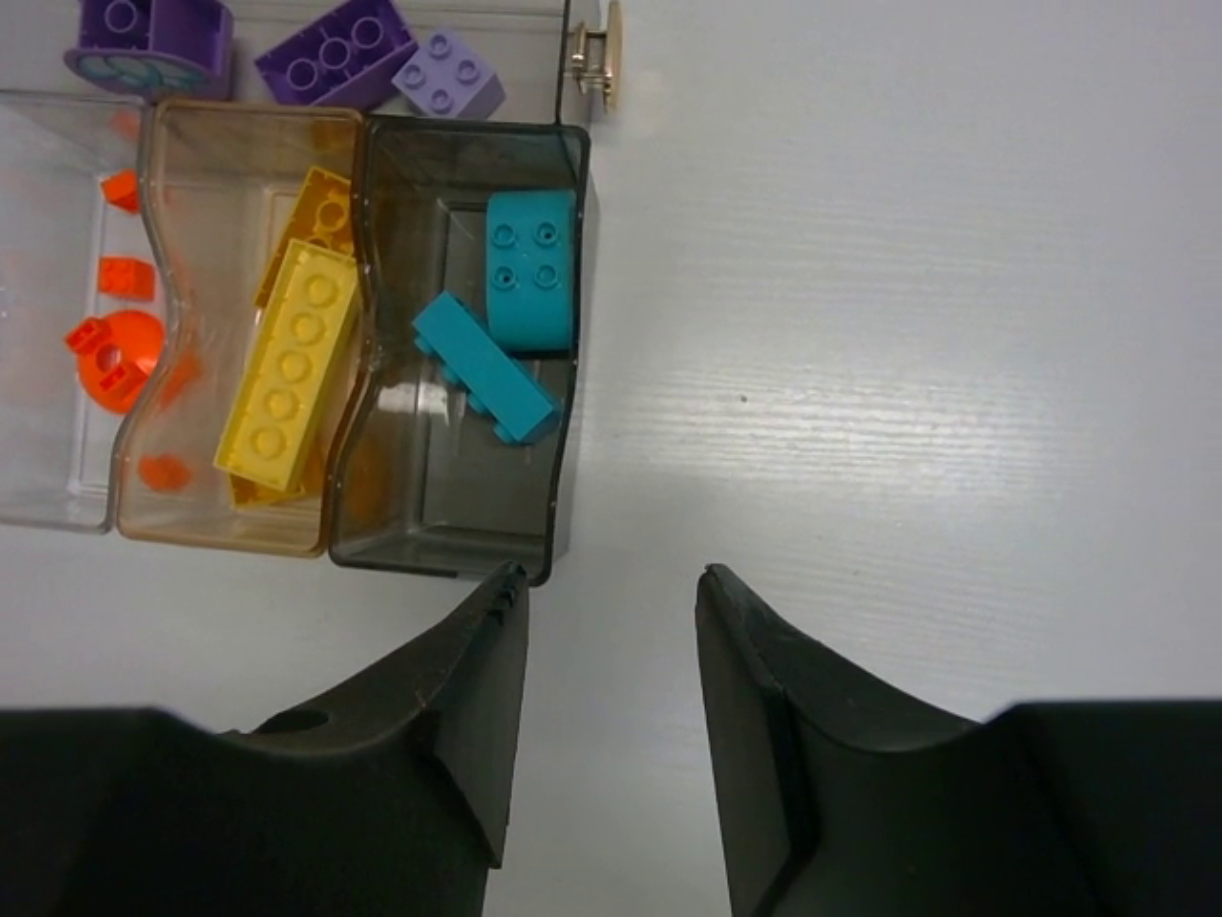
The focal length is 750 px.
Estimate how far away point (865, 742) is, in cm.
6.3
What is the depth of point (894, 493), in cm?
30.9
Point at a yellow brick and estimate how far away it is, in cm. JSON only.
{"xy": [312, 306], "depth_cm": 29.6}
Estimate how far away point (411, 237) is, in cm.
30.3
